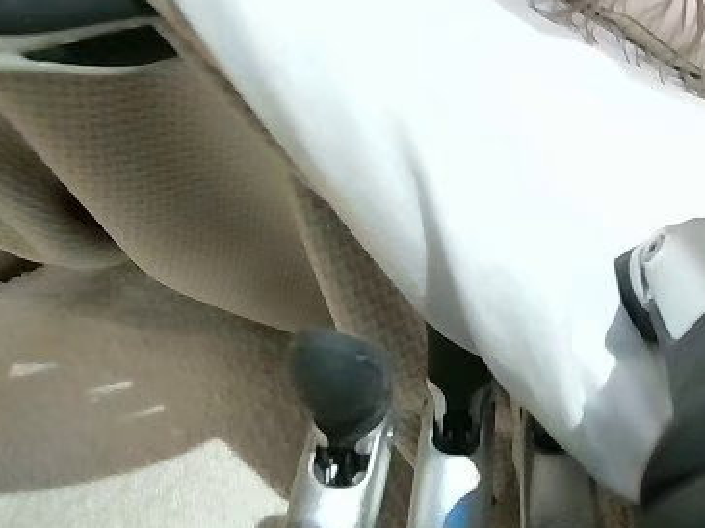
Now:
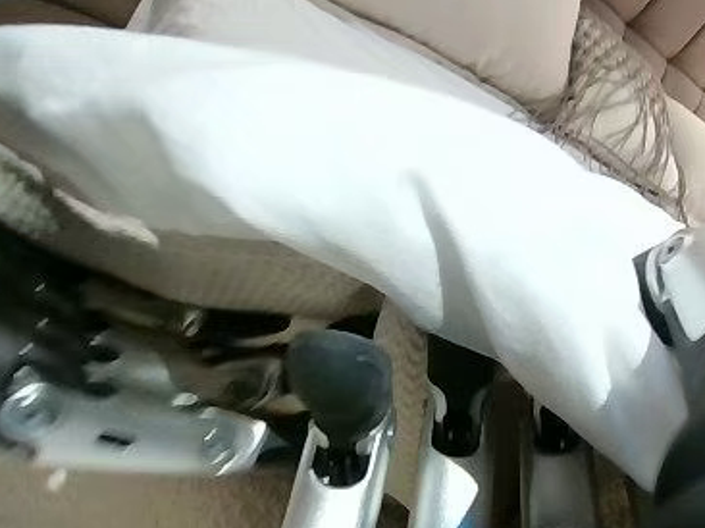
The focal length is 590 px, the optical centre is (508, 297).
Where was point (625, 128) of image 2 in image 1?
[662, 0]
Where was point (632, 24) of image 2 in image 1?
out of view
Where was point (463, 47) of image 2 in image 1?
out of view
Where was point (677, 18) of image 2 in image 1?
out of view
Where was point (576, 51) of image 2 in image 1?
out of view
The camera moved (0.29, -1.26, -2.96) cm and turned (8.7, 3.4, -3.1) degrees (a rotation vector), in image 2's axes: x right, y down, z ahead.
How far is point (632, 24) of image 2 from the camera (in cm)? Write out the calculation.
Match in image 1: out of view, so can't triangulate
Depth ~ 149.7 cm
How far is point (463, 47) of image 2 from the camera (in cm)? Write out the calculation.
Match in image 1: out of view, so can't triangulate
Depth ~ 101.9 cm
